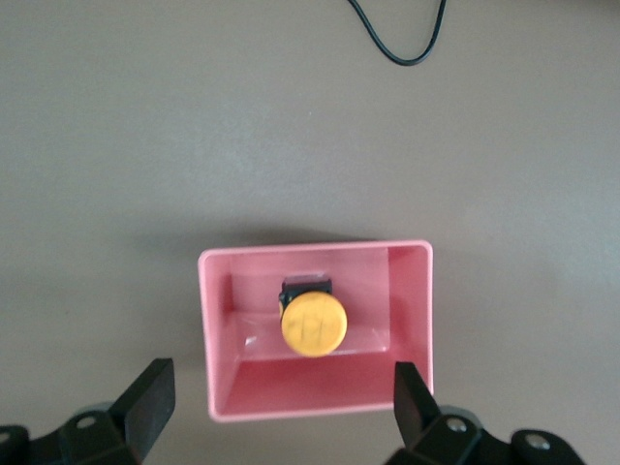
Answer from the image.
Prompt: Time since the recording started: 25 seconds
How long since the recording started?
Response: 25 seconds

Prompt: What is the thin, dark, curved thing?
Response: Cable

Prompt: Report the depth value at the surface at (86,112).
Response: approximately 27.6cm

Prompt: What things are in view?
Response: Pink bin, yellow-topped object, dark cable, black gripper fingers, grey surface

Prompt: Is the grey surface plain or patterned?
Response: The grey surface is plain, with no bold pattern.

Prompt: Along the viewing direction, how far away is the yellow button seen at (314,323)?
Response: approximately 22.1cm

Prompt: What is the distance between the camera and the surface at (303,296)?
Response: approximately 22.5cm

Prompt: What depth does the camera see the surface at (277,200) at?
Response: approximately 29.4cm

